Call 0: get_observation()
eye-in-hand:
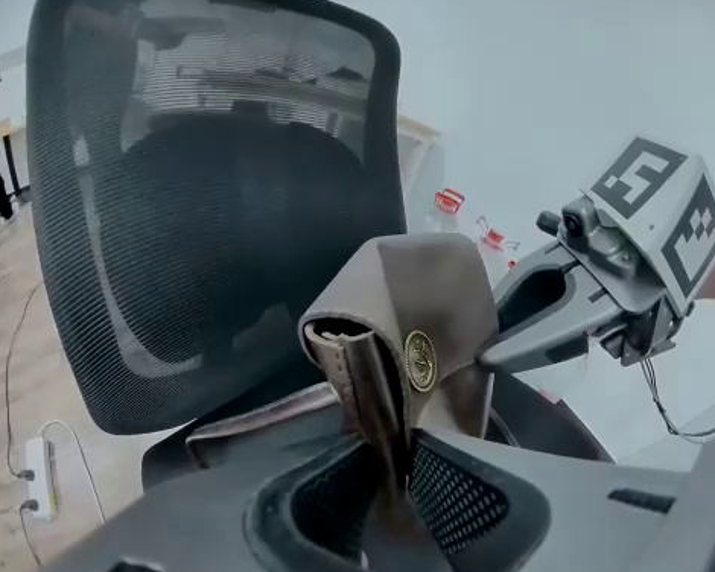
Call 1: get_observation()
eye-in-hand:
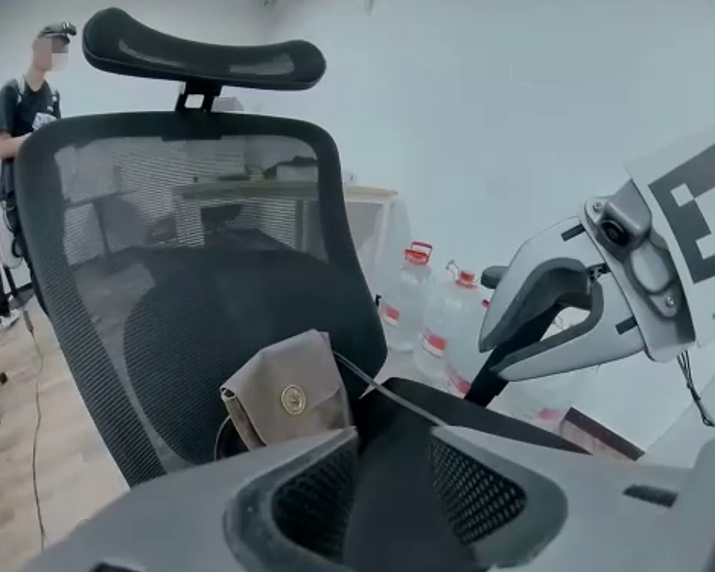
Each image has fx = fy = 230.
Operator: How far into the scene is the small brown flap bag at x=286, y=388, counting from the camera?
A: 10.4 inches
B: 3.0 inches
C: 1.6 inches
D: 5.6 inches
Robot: A
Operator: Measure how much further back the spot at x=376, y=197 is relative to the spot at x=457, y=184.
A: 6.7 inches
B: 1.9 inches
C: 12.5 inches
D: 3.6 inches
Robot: A
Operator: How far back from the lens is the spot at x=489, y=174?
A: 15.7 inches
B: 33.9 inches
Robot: B
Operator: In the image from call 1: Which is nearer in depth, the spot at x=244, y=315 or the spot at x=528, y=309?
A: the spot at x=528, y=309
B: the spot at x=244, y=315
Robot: A
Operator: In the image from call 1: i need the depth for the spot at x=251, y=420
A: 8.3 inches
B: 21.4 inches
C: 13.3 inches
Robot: A
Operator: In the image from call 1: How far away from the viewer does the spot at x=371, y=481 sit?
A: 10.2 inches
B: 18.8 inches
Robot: A
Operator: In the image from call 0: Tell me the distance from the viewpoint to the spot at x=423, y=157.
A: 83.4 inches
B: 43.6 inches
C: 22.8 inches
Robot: B
